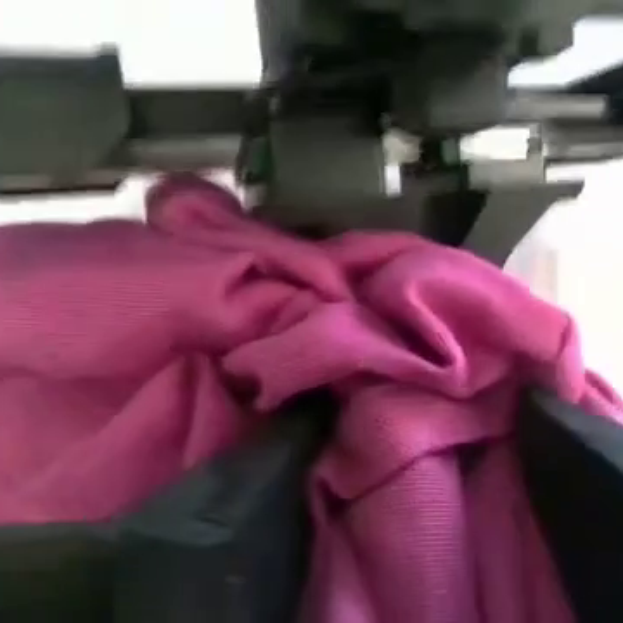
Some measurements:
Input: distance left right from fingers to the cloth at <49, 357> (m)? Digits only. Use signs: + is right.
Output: -0.067
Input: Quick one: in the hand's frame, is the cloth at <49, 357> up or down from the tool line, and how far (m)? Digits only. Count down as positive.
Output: -0.014
